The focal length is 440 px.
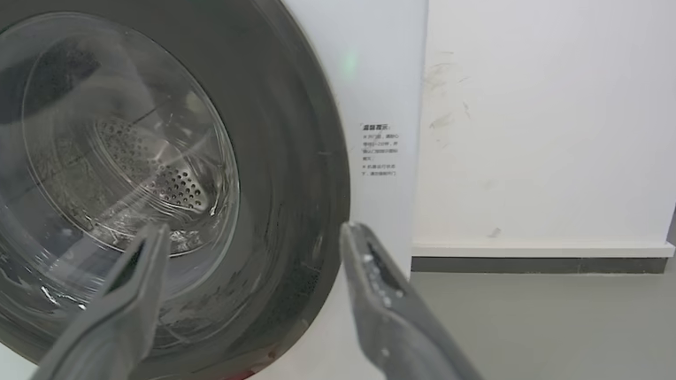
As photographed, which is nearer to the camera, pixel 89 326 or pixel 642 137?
pixel 89 326

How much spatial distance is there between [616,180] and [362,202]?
821mm

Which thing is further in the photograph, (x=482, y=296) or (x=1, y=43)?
(x=482, y=296)

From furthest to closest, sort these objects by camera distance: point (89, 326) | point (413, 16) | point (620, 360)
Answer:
point (620, 360) → point (413, 16) → point (89, 326)

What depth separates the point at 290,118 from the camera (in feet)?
1.090

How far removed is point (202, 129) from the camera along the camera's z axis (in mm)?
421

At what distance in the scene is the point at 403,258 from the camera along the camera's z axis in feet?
1.405

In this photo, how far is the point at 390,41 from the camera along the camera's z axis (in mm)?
362

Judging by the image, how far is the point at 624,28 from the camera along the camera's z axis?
912 mm

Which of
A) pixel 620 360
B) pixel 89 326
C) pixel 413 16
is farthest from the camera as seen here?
pixel 620 360

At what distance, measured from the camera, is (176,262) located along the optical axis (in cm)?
46.6

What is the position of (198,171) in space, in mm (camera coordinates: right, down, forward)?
(-150, -21, 455)

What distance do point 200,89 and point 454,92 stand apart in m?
0.707

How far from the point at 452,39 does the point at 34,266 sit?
2.716ft

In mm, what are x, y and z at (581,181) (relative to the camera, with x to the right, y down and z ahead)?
(499, -17, 1027)

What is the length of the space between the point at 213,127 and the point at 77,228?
8.98 inches

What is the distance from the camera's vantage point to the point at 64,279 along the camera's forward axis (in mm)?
455

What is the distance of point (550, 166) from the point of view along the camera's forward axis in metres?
1.016

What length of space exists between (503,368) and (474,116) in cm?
48.8

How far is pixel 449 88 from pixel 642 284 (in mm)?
603

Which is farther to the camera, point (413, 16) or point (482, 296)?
point (482, 296)

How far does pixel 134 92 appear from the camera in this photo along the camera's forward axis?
1.349 feet

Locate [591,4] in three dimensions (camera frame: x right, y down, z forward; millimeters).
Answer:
(448, -332, 896)
